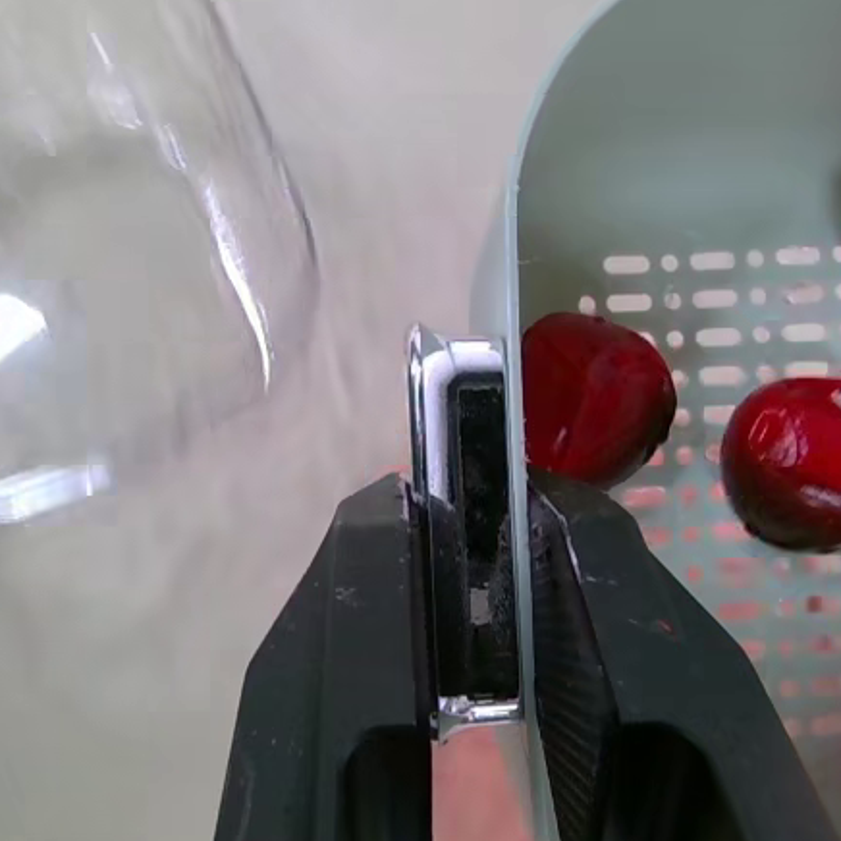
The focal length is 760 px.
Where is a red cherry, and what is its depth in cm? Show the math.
Location: (816, 452)
Edge pixels: (819, 379), (819, 548)
Apparent size = 548 - 379 = 169 px
Real size ≈ 2.9 cm
Depth = focal length · real size / apparent size = 760 · 2.9 / 169 = 13.0 cm
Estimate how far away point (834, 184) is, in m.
0.134
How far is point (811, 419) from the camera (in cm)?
12.4
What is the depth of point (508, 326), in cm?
8.1
